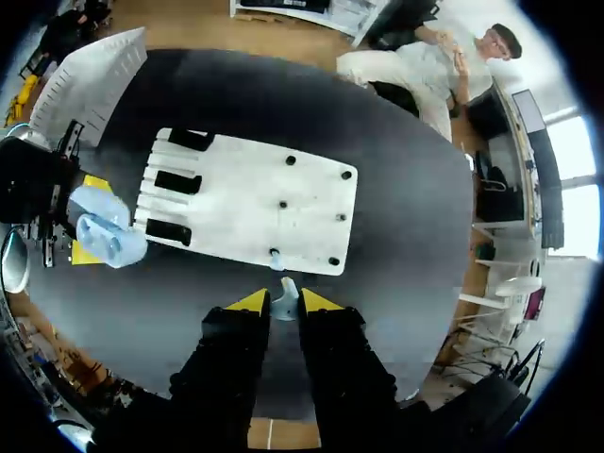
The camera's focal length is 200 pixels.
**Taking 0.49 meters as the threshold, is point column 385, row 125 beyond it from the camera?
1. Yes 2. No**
2

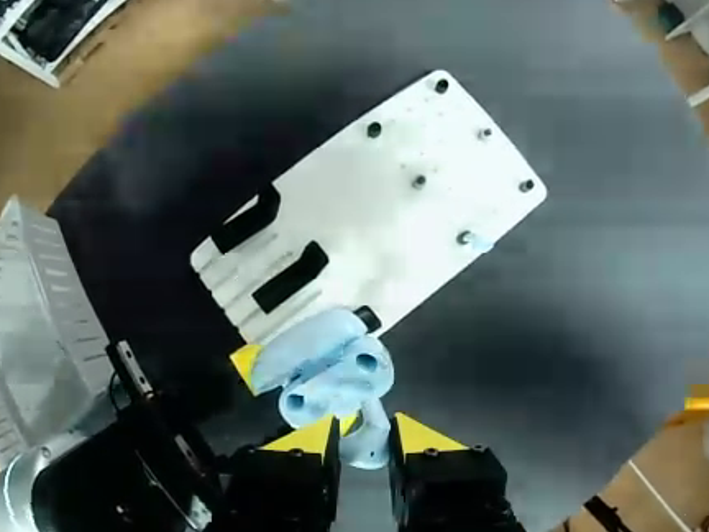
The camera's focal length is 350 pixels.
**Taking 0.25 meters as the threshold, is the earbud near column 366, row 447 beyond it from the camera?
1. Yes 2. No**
2

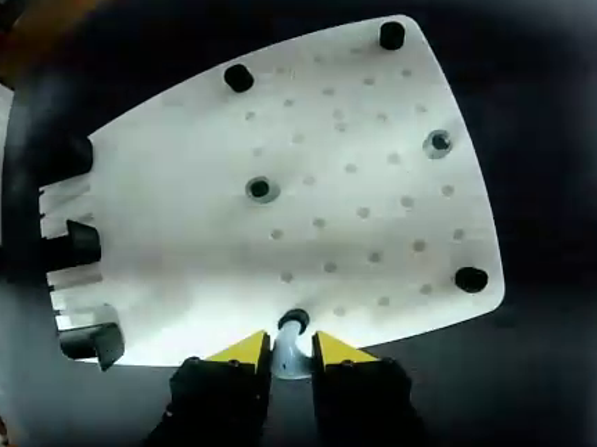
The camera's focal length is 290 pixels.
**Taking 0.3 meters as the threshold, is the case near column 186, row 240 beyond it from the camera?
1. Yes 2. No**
2

